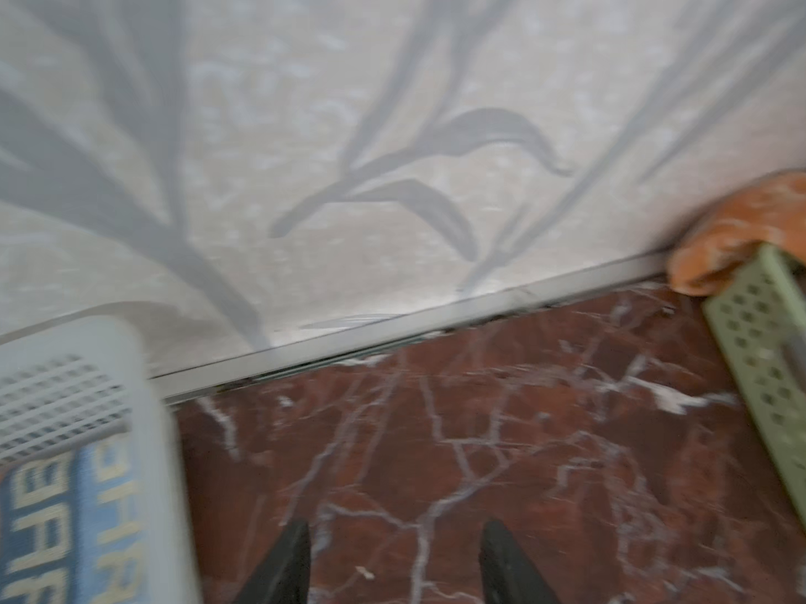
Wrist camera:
If this photo were rotated 90 degrees counterclockwise, would the orange towel located at x=801, y=208 end up nearer the bottom or top? -> Top
Where would the orange towel located at x=801, y=208 land, bottom or top, once the image is given a quarter-turn counterclockwise? -> Top
